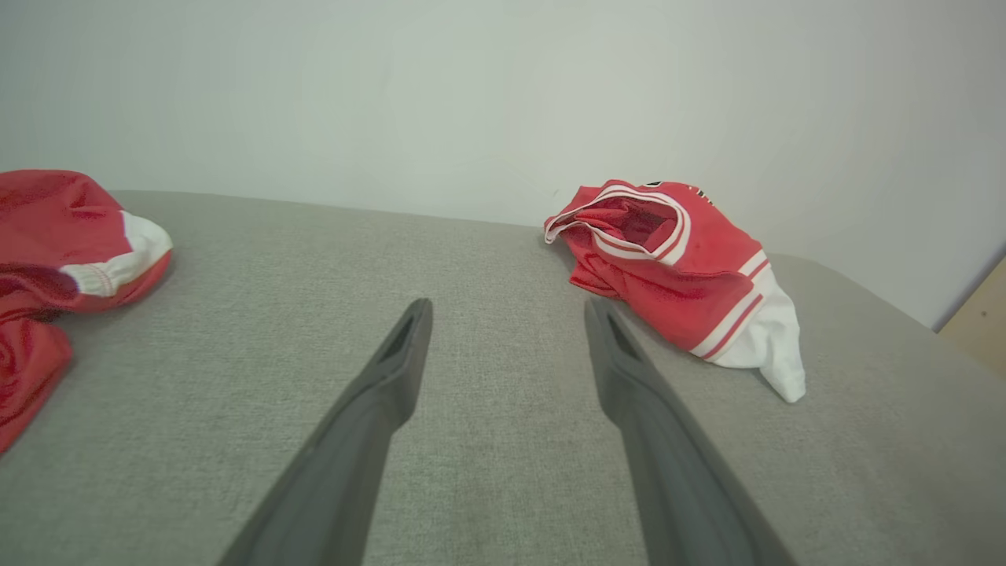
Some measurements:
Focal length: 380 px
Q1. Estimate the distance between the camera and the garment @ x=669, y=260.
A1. 0.28 metres

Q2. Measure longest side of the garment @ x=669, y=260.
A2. 0.24 metres

